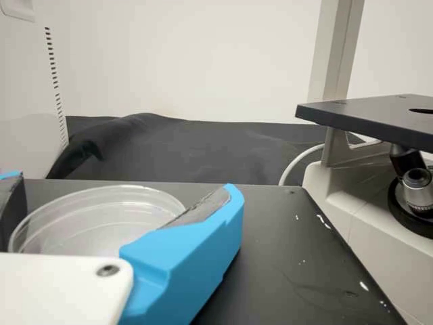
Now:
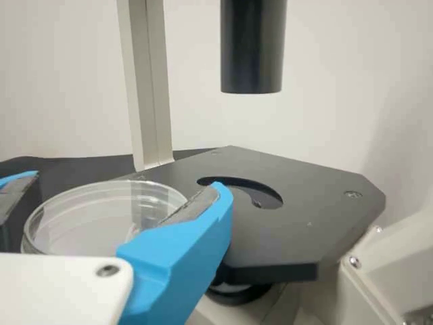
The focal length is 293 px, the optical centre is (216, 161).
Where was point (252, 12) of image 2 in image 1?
out of view
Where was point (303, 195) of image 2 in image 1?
out of view
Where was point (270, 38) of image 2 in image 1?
out of view
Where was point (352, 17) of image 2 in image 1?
out of view
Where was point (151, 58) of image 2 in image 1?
out of view
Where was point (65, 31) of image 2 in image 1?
out of view
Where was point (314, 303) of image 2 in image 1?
out of view
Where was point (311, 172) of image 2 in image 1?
out of view
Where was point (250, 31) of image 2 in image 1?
out of view
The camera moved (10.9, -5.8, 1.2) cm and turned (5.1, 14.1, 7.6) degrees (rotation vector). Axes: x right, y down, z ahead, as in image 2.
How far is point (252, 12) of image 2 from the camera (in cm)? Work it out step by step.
Match in image 1: out of view, so can't triangulate
Depth by eye: about 19.1 cm
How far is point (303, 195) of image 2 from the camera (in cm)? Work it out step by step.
Match in image 1: out of view, so can't triangulate
Depth by eye: about 23.1 cm
